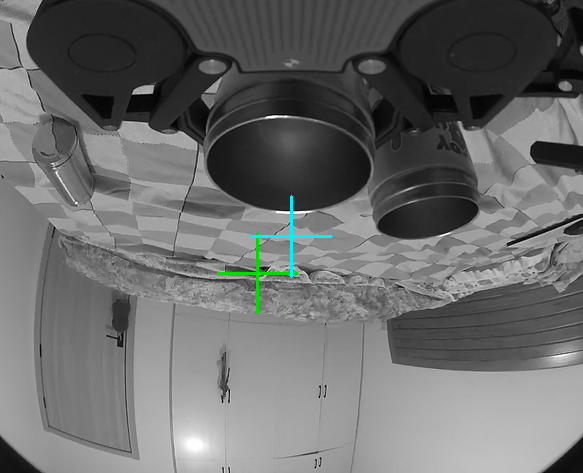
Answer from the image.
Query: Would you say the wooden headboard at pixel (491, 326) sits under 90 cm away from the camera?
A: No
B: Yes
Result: A: No
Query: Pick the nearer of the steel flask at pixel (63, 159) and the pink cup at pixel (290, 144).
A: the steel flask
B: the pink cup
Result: B: the pink cup
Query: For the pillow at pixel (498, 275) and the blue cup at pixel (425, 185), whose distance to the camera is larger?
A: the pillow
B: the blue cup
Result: A: the pillow
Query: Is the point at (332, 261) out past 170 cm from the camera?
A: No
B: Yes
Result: A: No
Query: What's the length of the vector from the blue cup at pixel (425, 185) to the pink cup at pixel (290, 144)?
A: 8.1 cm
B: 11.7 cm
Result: A: 8.1 cm
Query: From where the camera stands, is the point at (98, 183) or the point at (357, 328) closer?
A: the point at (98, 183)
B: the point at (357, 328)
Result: A: the point at (98, 183)
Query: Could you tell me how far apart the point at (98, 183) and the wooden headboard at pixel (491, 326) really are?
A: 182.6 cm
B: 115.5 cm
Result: A: 182.6 cm
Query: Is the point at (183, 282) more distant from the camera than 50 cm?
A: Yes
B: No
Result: A: Yes
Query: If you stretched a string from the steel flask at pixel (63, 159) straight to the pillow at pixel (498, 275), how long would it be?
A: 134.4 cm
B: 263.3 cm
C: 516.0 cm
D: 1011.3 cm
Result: A: 134.4 cm
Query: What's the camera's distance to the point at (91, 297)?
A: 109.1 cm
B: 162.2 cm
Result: B: 162.2 cm
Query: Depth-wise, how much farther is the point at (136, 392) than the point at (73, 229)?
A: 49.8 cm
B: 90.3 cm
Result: B: 90.3 cm
